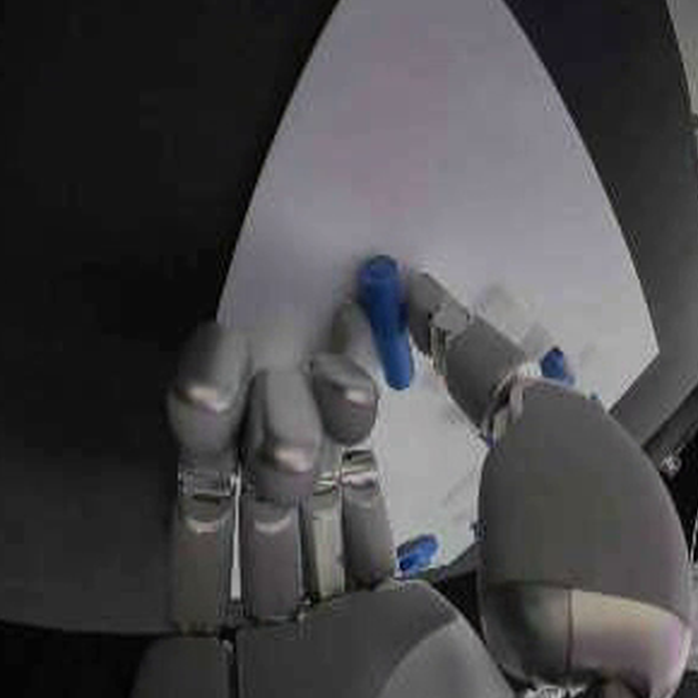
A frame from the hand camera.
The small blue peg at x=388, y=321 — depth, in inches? 5 in
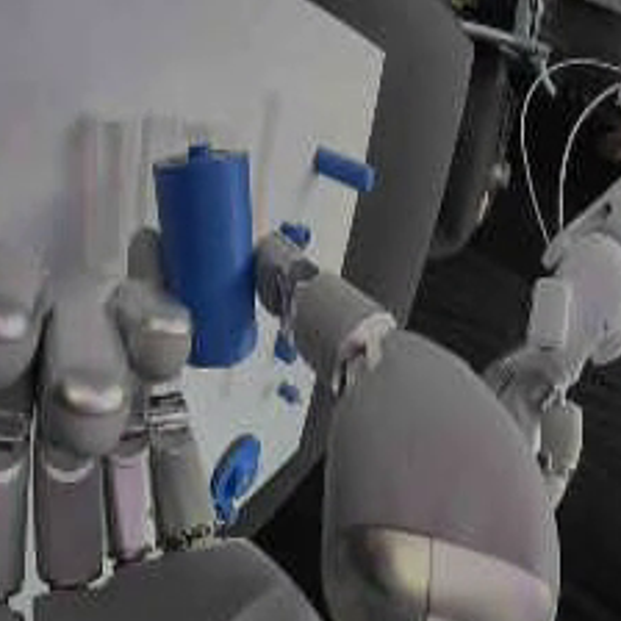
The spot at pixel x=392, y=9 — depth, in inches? 12 in
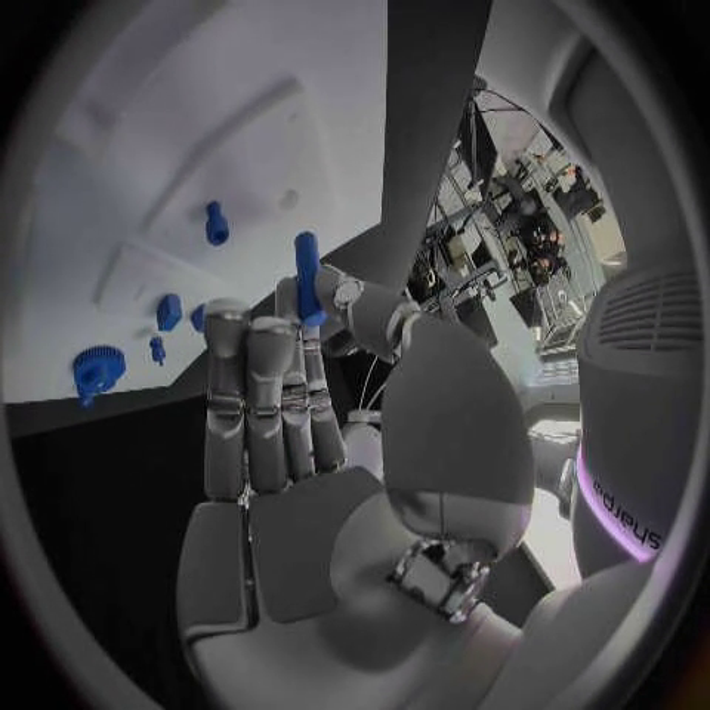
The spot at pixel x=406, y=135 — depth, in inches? 5 in
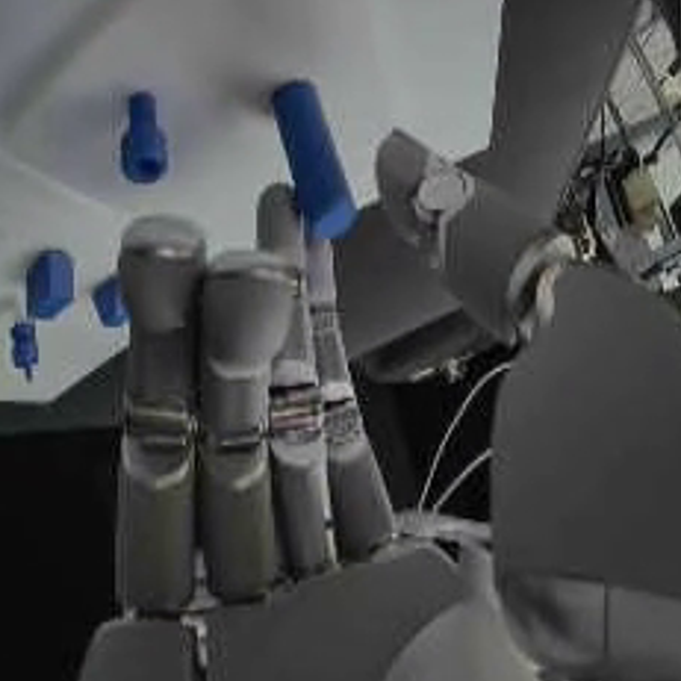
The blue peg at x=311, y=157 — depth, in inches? 5 in
